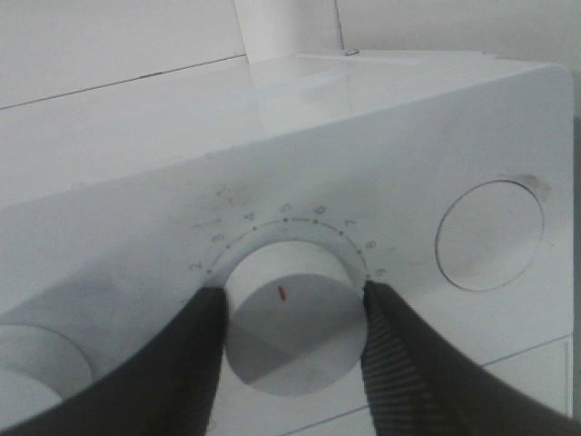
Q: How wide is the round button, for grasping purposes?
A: approximately 3.5cm
